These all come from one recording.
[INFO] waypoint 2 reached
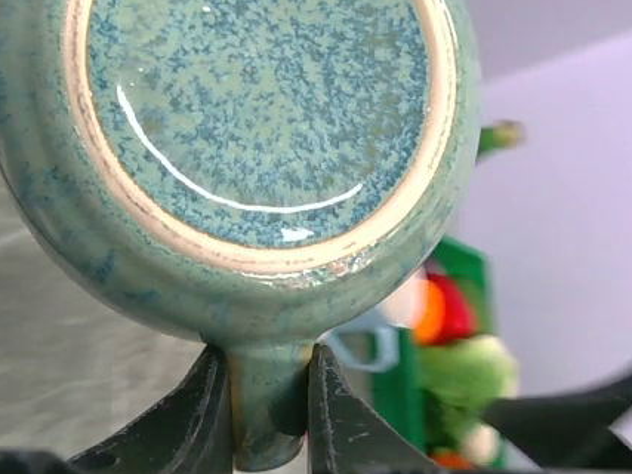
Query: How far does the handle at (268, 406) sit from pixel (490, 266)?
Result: 87.1 centimeters.
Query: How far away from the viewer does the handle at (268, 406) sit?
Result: 9.7 centimeters.
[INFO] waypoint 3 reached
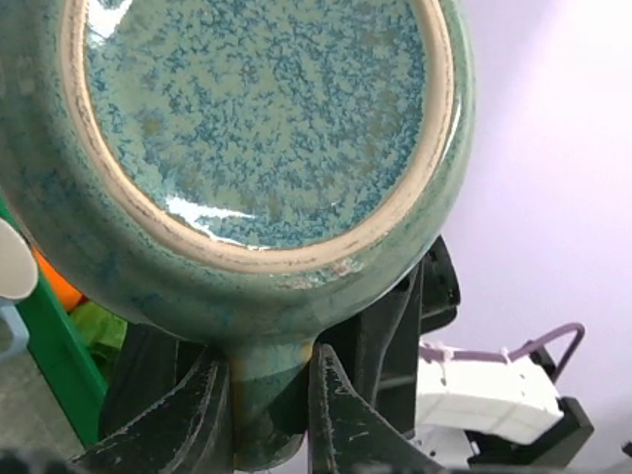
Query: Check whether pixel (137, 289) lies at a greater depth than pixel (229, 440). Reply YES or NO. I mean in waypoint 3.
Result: YES.
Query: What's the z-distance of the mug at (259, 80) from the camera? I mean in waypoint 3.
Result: 10.9 centimeters.
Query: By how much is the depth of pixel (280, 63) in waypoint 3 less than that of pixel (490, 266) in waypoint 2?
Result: 81.0 centimeters.
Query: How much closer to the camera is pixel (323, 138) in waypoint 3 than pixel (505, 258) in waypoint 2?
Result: 79.8 centimeters.
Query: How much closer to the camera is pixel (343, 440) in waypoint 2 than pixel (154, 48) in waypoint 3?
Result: 2.2 centimeters.
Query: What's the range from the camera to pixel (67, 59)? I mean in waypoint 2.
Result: 9.7 centimeters.
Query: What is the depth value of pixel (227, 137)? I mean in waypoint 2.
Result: 10.3 centimeters.
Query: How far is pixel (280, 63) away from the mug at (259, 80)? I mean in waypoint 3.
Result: 0.5 centimeters.
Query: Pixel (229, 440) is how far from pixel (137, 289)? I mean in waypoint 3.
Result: 3.5 centimeters.
